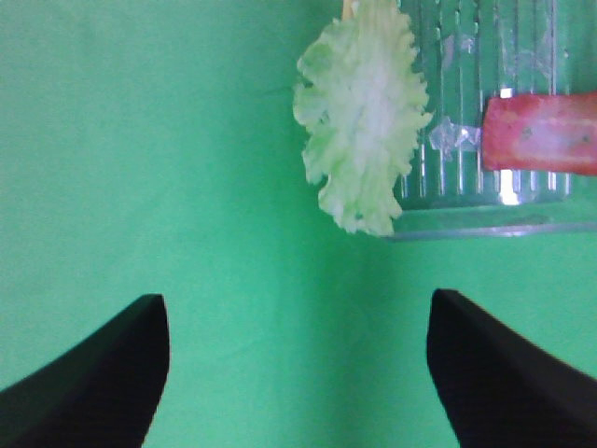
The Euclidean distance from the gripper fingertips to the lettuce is 4.5 in.
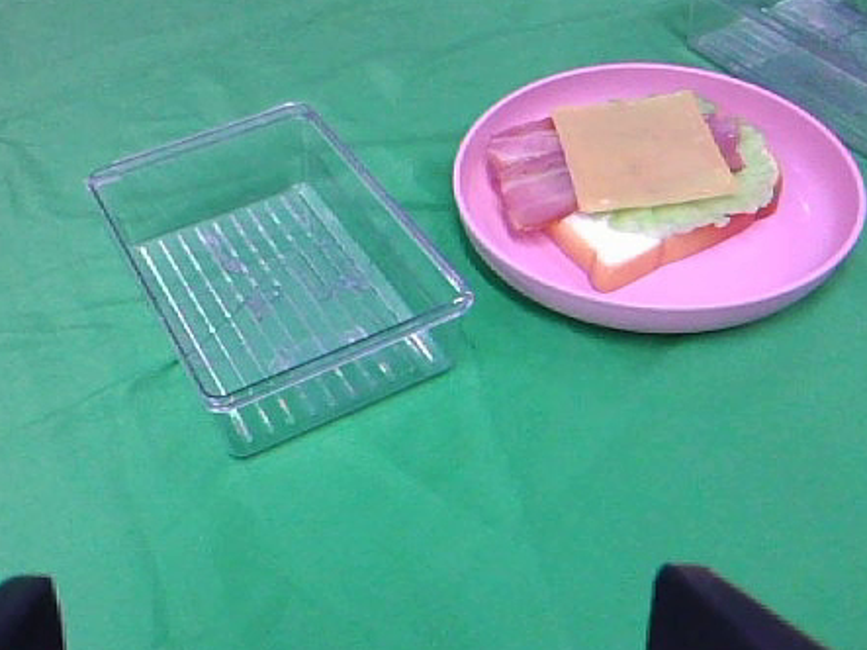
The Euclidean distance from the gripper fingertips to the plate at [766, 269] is 17.6 in.
